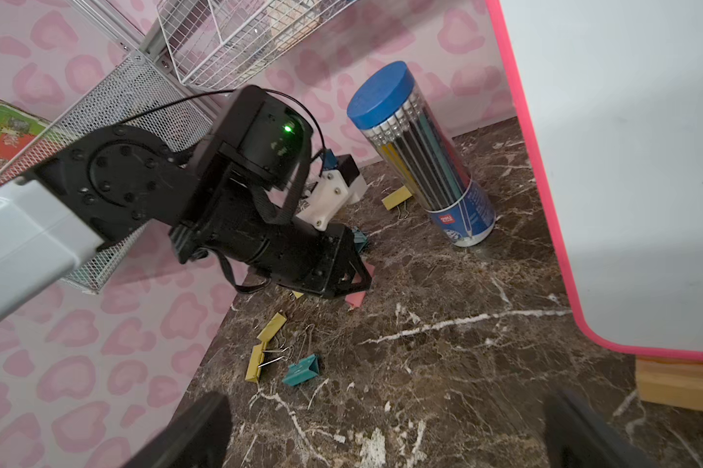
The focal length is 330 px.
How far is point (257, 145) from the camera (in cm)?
25.4
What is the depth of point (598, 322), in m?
0.210
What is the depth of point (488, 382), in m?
0.301
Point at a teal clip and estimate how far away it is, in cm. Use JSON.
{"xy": [305, 369], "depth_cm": 43.1}
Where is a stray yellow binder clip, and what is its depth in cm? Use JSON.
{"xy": [392, 201], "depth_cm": 53.3}
